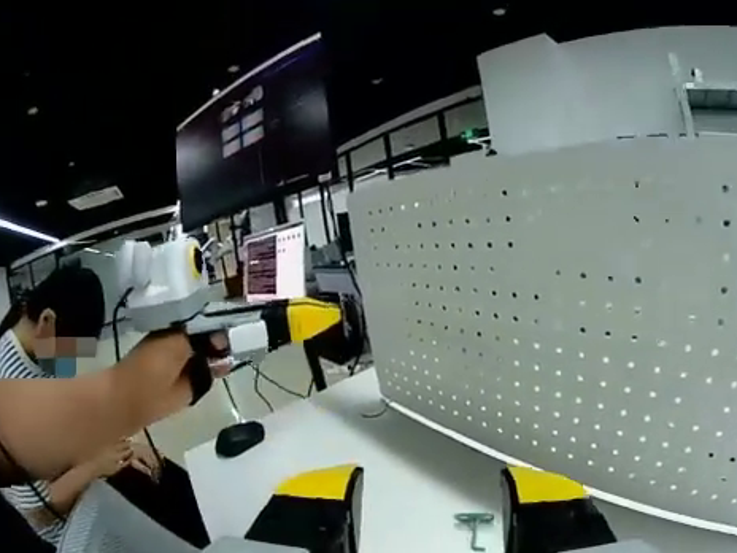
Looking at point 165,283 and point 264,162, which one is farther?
point 264,162

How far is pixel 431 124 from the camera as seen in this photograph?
413.7cm

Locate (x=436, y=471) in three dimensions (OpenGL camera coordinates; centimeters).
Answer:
(8.2, -25.6, -38.3)

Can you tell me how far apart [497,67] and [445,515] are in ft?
10.757

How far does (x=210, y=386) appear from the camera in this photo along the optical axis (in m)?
0.292

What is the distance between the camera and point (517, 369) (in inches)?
12.99

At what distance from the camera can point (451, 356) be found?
0.415 metres

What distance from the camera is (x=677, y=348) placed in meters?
0.180

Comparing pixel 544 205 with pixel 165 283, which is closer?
pixel 165 283

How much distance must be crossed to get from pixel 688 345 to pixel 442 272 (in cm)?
28.3

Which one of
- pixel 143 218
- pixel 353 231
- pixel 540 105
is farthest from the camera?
pixel 143 218

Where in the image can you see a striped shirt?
[13, 361]

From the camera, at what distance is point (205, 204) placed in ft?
2.807

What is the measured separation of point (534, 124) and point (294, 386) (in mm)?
2902

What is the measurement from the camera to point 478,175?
1.056 feet

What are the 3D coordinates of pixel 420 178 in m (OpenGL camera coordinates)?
(0.059, 0.119, -0.393)

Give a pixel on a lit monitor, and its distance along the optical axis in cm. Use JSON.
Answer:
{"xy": [283, 259], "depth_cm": 85.9}

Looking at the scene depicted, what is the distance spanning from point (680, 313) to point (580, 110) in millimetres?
2747

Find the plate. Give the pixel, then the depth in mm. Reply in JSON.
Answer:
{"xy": [644, 342], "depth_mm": 207}

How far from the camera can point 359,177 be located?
5.289 m

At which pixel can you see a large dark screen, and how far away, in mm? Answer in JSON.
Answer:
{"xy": [254, 127], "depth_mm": 716}
